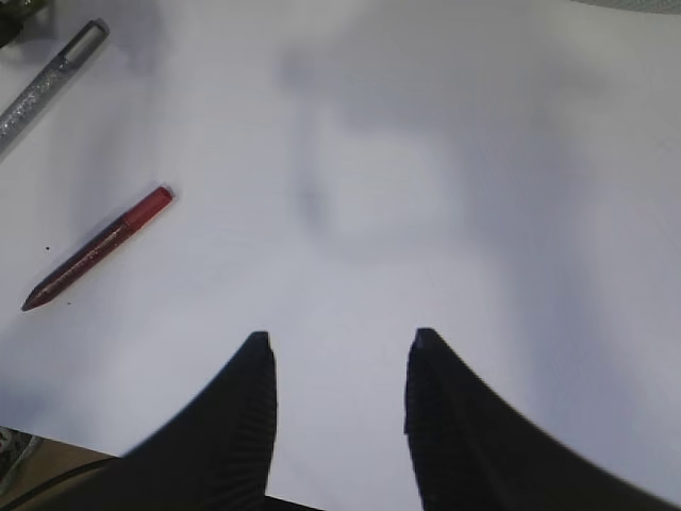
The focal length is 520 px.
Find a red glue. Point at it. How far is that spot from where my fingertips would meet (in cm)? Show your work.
Where the fingertips would meet: at (337, 345), depth: about 12.1 cm
Red glue: at (98, 247), depth: about 35.0 cm
Ahead = object depth - fingertip depth = 35.0 - 12.1 = 22.9 cm
Right of the fingertips: about -16.2 cm
Down from the fingertips: about -1.8 cm
Total distance = sqrt(ahead^2 + right^2 + down^2) = sqrt(22.9^2 + (-16.2)^2 + (-1.8)^2) = 28.1 cm
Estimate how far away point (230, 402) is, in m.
0.09
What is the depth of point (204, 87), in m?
0.34
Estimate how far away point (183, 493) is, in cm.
6.2
